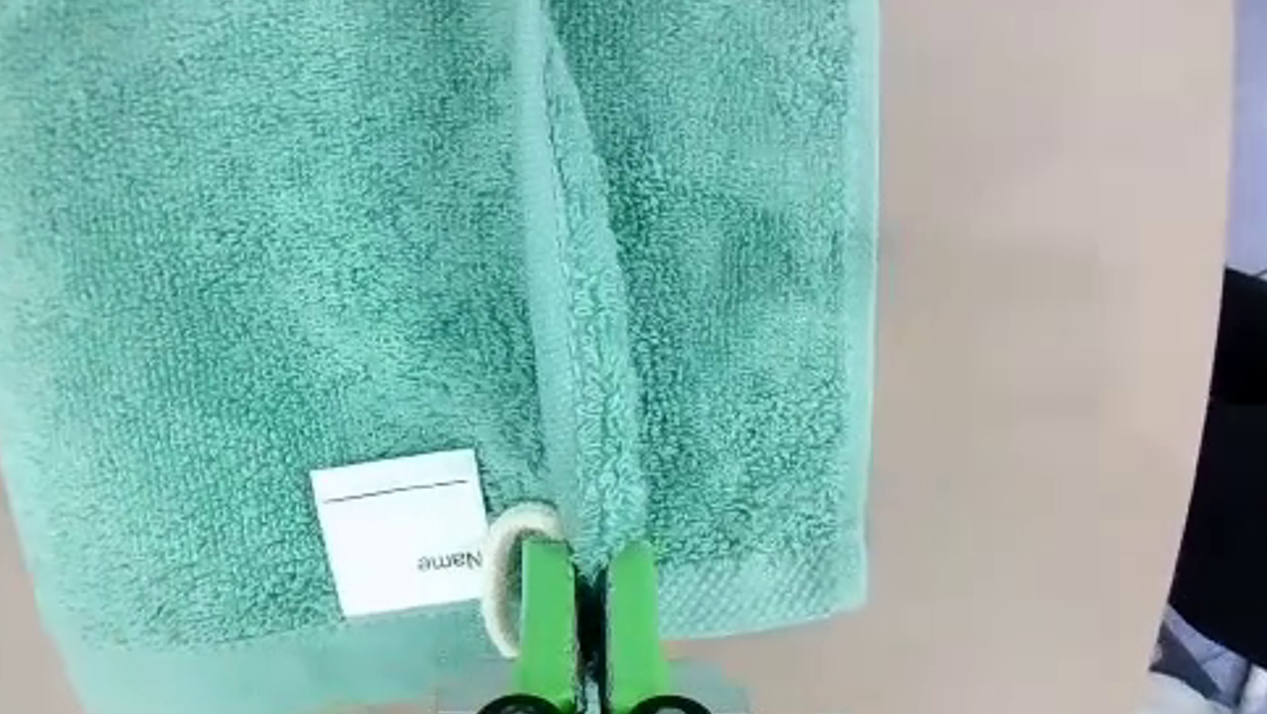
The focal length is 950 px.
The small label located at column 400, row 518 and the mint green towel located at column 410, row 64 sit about 92 millimetres from each other.
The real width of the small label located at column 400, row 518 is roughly 34 millimetres.
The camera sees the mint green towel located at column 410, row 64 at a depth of 175 millimetres.
